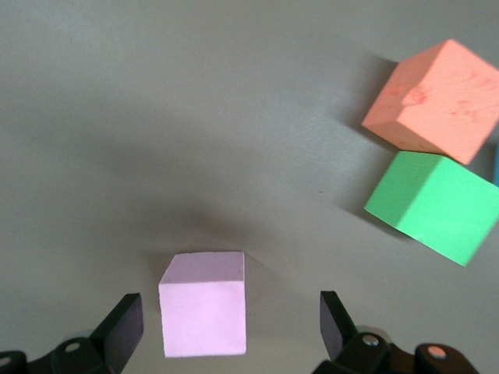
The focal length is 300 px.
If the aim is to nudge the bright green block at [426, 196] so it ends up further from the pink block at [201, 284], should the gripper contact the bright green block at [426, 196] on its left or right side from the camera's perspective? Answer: left
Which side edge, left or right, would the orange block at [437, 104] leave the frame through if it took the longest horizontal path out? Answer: left
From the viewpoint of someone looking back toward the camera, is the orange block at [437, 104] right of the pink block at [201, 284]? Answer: no
